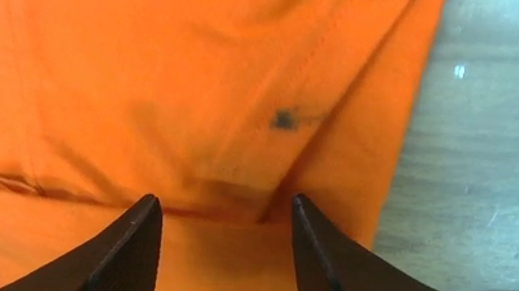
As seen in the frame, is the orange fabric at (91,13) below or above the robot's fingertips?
Above.
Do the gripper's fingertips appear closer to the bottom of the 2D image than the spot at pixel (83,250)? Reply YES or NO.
NO.
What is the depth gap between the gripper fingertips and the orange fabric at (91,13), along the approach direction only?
Roughly 5.7 cm.
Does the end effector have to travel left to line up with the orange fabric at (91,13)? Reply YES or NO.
YES.
